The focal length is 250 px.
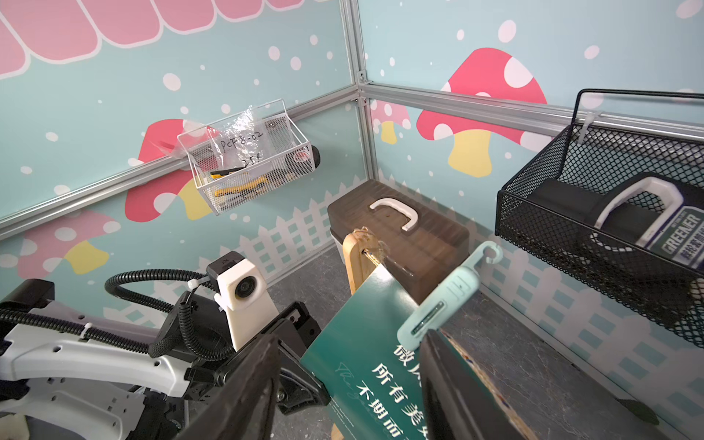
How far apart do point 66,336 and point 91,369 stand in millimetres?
42

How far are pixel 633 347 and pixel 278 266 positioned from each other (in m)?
0.854

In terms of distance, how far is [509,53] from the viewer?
15.66 inches

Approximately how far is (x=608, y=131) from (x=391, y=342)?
1.201 ft

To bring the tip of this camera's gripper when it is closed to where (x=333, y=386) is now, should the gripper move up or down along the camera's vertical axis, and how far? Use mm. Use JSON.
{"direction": "down", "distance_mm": 72}

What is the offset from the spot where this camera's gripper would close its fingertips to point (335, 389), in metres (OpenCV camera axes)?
(-0.013, 0.073, 0.091)

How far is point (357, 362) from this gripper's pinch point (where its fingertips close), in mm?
97

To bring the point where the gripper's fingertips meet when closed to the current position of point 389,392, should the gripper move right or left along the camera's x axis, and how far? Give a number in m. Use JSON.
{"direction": "right", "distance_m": 0.025}

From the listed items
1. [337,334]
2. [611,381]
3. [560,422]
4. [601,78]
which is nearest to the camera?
[337,334]

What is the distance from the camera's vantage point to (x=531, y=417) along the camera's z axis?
43.8 cm

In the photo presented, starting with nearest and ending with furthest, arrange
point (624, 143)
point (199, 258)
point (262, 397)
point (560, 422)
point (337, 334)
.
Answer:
point (262, 397)
point (337, 334)
point (624, 143)
point (560, 422)
point (199, 258)

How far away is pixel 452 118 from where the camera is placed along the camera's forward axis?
1.760ft

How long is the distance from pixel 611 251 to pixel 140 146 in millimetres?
782

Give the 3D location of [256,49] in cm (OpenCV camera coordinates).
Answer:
(-20.8, -35.5, 57.4)

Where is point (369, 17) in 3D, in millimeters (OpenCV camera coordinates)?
(57, -451, 608)

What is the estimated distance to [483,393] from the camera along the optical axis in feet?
0.198

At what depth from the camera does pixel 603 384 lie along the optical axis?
1.531ft

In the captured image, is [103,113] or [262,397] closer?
[262,397]

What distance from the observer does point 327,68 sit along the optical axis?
0.675 meters

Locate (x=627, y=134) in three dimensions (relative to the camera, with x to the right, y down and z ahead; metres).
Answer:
(0.332, -0.086, 0.290)

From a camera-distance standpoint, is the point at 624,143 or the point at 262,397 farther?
the point at 624,143

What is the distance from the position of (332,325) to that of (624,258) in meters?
0.277

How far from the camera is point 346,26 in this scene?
642mm

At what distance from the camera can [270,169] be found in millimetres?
545

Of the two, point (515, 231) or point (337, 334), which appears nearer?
point (337, 334)

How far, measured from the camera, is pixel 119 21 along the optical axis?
0.447 metres

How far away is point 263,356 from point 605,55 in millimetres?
482
